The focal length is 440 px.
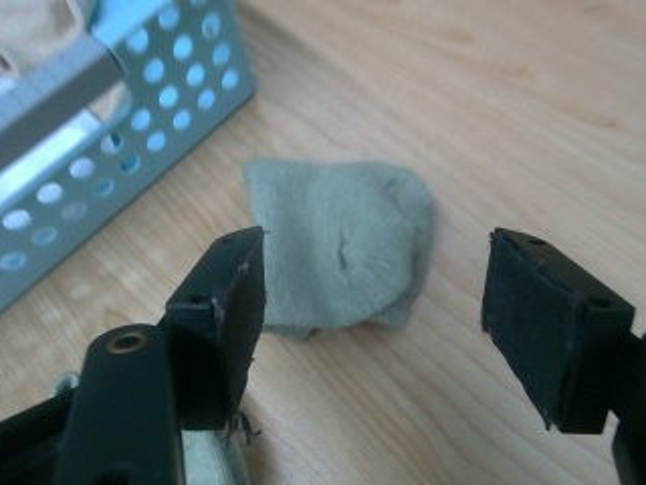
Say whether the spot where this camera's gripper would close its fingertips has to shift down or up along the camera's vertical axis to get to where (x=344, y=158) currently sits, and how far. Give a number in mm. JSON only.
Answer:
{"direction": "up", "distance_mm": 47}

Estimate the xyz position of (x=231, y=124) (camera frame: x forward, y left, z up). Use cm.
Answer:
(22.3, 4.6, 6.0)

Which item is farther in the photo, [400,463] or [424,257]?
[424,257]

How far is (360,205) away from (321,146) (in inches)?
2.07

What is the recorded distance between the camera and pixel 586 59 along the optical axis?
8.75 inches

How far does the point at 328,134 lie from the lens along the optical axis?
0.709 ft

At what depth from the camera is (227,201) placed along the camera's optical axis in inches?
8.11

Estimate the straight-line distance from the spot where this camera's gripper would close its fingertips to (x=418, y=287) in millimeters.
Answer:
76

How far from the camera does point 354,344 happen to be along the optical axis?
175 mm

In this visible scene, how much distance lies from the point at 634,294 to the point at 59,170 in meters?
0.231

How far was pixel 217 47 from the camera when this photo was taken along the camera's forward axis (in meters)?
0.187

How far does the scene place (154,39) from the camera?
0.517 ft

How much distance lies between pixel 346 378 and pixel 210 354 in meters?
0.108

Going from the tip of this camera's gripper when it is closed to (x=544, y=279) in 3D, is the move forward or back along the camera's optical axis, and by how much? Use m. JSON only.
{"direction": "back", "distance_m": 0.034}

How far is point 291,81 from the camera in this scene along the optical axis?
23.2cm

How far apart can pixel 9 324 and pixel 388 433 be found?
16.6cm

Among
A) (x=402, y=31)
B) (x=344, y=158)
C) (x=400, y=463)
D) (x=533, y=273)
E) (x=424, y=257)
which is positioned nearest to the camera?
(x=533, y=273)

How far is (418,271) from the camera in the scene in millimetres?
183

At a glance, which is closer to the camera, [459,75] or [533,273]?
[533,273]

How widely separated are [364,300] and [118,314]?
0.107 m

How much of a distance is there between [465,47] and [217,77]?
0.132 meters

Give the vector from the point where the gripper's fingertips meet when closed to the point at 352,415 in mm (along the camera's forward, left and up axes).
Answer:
(53, 0, -59)

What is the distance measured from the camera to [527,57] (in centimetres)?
22.6

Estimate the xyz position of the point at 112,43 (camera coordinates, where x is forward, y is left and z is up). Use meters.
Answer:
(0.138, 0.066, 0.062)

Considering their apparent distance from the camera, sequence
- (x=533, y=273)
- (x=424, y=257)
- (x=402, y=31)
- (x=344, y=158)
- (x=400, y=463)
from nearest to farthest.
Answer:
(x=533, y=273) < (x=400, y=463) < (x=424, y=257) < (x=344, y=158) < (x=402, y=31)

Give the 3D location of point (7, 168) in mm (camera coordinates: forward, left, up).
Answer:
(136, 97, 23)
